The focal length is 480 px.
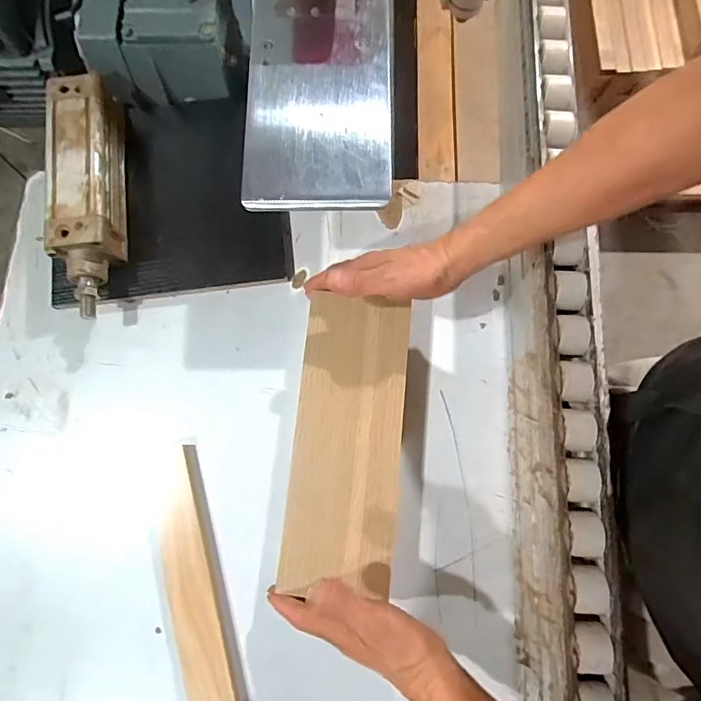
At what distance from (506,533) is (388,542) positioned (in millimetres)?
132

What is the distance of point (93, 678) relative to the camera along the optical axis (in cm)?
49.8

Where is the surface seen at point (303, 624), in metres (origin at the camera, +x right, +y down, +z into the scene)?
(-0.042, 0.241, 0.427)

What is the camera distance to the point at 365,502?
0.469 metres

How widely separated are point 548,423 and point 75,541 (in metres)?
0.501

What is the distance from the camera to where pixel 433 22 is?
1.490 meters

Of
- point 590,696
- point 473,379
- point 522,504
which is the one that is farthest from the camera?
point 473,379

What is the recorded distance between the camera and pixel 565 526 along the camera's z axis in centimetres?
39.1

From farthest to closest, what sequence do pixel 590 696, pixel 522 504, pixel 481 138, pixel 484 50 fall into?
pixel 481 138 > pixel 484 50 > pixel 522 504 > pixel 590 696

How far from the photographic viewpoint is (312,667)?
0.502 m

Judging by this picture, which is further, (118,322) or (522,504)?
(118,322)

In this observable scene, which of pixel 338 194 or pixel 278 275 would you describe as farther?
pixel 278 275

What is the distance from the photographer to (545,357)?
427 millimetres

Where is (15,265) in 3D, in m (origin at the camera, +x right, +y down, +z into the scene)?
(-0.410, -0.104, 0.593)

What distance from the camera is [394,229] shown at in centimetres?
57.8

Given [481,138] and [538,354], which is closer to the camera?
[538,354]

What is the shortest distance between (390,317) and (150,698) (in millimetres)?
465

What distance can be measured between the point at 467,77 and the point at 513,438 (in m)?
1.107

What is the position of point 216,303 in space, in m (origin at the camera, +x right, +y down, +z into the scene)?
(-0.157, -0.055, 0.569)

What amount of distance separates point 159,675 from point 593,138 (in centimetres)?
64.4

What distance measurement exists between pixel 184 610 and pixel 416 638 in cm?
25.1

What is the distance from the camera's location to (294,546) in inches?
18.11

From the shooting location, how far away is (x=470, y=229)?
0.415 metres
